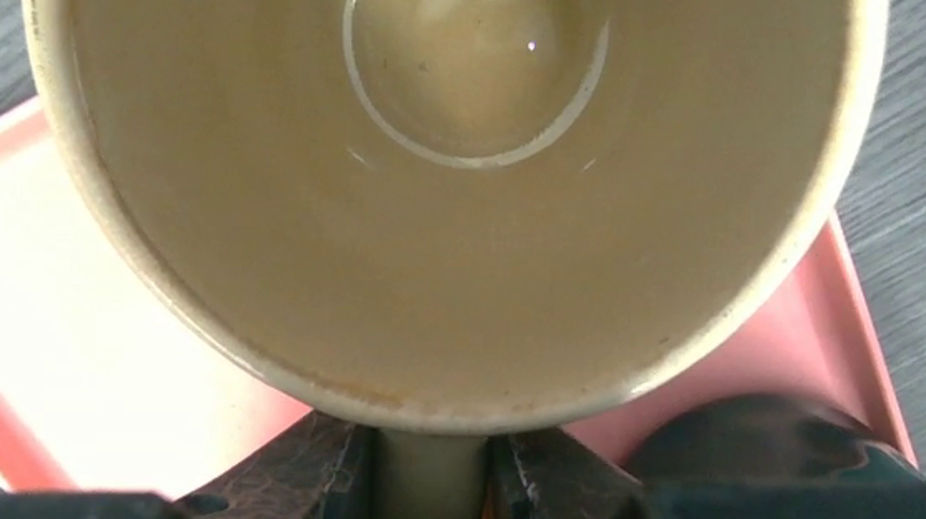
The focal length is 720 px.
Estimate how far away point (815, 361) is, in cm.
18.7
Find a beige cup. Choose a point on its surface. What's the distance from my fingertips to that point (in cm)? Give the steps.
Where the fingertips would meet: at (433, 376), depth ~ 14.9 cm
Beige cup: at (458, 112), depth ~ 14.5 cm
Ahead = object depth - fingertip depth = 14.5 - 14.9 = -0.4 cm
Right of the fingertips ~ 0.5 cm
Down from the fingertips ~ -5.3 cm
Distance = sqrt(ahead**2 + right**2 + down**2) = sqrt((-0.4)**2 + 0.5**2 + (-5.3)**2) = 5.3 cm
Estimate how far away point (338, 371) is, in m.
0.09
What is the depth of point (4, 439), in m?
0.19
